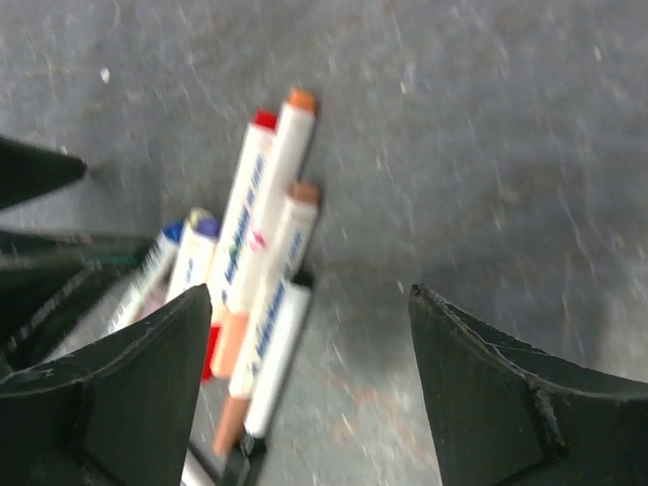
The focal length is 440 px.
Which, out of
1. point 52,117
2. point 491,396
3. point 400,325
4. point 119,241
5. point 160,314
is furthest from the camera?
point 52,117

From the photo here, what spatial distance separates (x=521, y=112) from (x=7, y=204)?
0.787 feet

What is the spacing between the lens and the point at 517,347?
0.307 ft

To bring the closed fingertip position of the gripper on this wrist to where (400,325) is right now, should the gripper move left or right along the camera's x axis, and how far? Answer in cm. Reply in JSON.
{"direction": "right", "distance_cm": 3.2}

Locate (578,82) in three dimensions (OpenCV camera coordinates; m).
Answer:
(0.075, -0.047, 0.130)

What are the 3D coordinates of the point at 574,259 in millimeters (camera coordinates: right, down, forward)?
(75, 5, 132)

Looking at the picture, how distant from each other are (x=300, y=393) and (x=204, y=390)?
54 millimetres

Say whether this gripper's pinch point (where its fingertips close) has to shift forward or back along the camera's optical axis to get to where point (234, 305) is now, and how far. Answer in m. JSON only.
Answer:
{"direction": "forward", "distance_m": 0.032}

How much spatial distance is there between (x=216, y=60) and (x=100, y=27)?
0.092 m

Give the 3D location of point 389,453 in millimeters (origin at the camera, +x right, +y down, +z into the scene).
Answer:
(24, 78, 161)

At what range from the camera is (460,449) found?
0.099 meters

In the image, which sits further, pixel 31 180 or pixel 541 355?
pixel 31 180

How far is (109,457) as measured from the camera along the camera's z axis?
7.5 centimetres

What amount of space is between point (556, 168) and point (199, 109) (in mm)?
151

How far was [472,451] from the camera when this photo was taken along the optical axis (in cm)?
9.2

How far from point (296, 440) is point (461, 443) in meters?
0.101

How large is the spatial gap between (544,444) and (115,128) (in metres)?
0.241

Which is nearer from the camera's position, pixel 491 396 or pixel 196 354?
pixel 491 396

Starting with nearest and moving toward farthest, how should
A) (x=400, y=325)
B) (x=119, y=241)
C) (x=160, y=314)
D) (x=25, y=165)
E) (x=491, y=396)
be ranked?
(x=491, y=396)
(x=160, y=314)
(x=400, y=325)
(x=119, y=241)
(x=25, y=165)

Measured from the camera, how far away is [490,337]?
0.098 metres

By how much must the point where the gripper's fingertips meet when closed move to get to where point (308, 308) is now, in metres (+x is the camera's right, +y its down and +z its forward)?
(-0.002, 0.009, 0.027)

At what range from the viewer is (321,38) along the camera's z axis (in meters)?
0.171

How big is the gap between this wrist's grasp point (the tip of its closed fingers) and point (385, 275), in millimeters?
30

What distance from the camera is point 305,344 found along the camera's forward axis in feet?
0.584

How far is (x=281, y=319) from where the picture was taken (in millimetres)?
172

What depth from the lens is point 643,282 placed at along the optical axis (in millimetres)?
123
